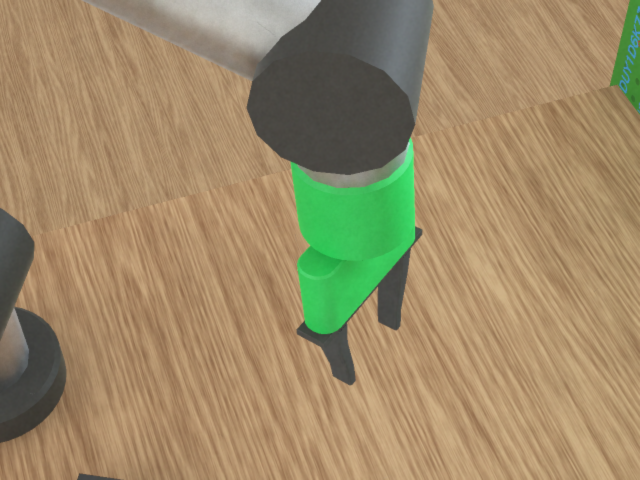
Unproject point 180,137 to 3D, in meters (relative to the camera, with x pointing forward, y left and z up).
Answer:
(2.203, 0.256, 0.188)

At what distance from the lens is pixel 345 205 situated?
699 millimetres

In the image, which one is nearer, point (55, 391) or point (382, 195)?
point (382, 195)

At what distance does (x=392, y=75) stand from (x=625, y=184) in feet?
1.887

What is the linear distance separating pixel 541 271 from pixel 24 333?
44.6 cm

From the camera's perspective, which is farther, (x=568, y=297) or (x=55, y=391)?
(x=568, y=297)

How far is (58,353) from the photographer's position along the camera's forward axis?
969 mm

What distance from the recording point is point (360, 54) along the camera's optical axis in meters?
0.601

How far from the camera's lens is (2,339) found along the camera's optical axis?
906mm

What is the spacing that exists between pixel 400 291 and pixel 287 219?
0.900ft

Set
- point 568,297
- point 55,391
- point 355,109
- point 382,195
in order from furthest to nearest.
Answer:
point 568,297
point 55,391
point 382,195
point 355,109

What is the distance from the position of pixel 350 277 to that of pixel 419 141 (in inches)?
16.94

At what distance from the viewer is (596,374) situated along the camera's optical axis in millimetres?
988

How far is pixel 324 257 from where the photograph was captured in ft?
2.435

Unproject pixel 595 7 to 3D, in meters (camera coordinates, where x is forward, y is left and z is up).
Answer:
(2.426, -0.557, 0.470)

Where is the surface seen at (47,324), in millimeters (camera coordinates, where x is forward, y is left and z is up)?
(988, 224, -70)

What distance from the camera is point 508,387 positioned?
0.981 metres

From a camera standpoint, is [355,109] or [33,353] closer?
[355,109]

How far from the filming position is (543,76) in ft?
7.536

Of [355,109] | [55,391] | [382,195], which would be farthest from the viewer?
[55,391]

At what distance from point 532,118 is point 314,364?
1.179ft

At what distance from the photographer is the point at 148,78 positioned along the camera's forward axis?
2307 mm

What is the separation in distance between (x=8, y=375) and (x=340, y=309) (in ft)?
1.034
